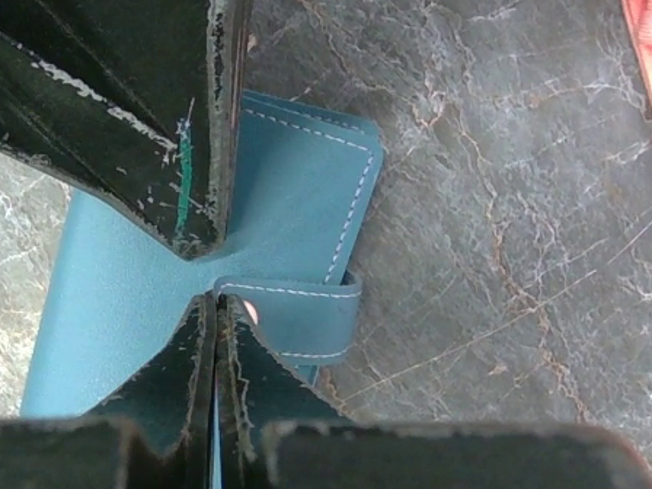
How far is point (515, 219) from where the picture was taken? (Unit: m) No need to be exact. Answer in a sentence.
It's roughly 0.19 m from the lens.
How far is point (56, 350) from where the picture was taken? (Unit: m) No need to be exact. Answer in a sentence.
It's roughly 0.16 m from the lens.
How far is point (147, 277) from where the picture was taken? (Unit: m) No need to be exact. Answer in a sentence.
It's roughly 0.16 m from the lens.
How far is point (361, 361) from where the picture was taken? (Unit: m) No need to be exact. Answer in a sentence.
It's roughly 0.19 m from the lens.
